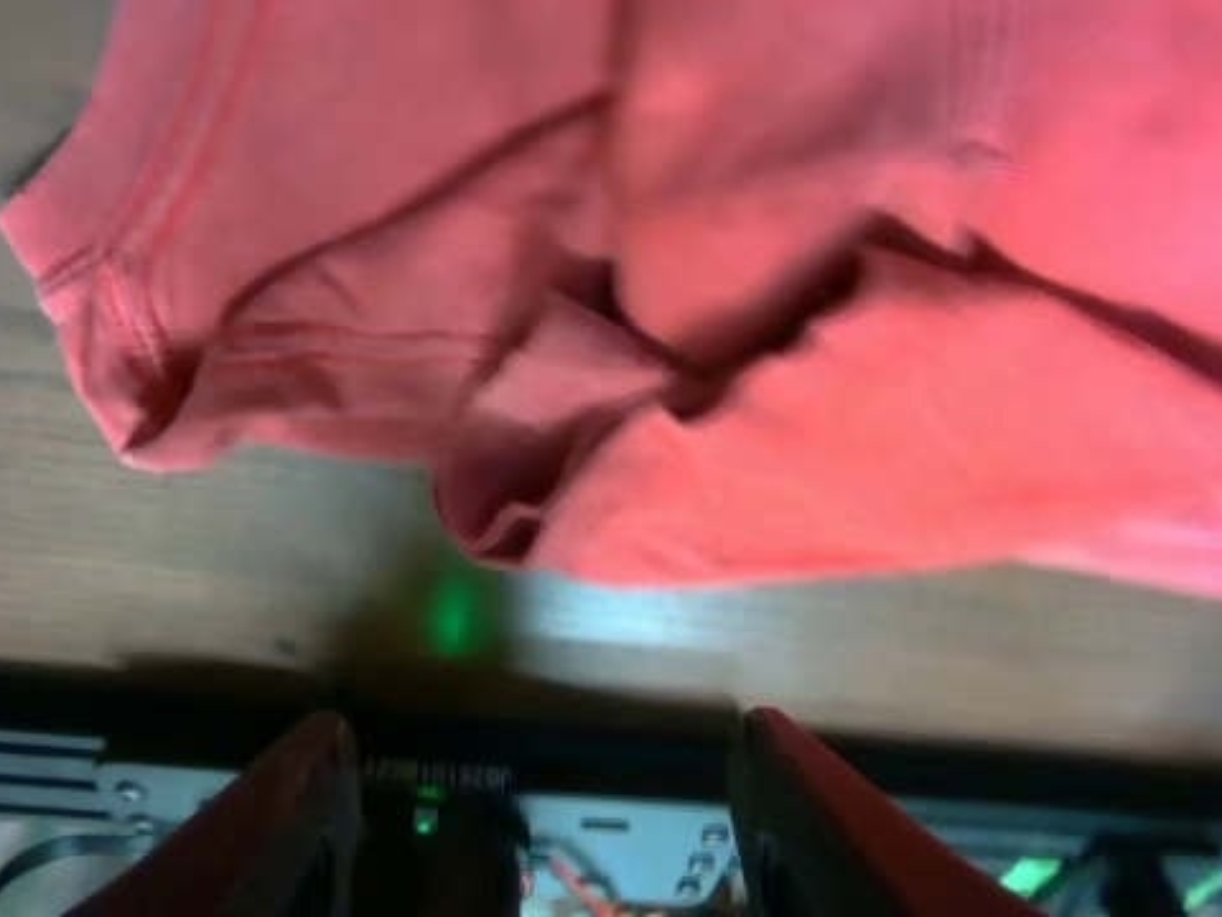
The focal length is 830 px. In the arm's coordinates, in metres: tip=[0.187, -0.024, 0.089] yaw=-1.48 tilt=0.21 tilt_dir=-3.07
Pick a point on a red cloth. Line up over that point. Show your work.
Red cloth: at (955, 340)
Where the gripper would land: (544, 372)
Error right in the picture ≈ 0.071 m
Error up in the picture ≈ 0.015 m
Picture right, in the arm's axes = (cos(yaw), sin(yaw)) = (cos(-1.48), sin(-1.48)) = (0.091, -0.996)
Picture up, in the arm's axes = (-sin(yaw), cos(yaw)) = (0.996, 0.091)
Move = error right · picture right + error up · picture up = 0.071 · (0.091, -0.996) + 0.015 · (0.996, 0.091) = (0.021, -0.069) m
Goal = tip + move = (0.187, -0.024) + (0.021, -0.069) = (0.208, -0.093) m
Distance to move = √(0.021² + (-0.069)²) = 0.072 m
Lined up already (within 0.02 m)? 0.072 ≥ 0.02, so no
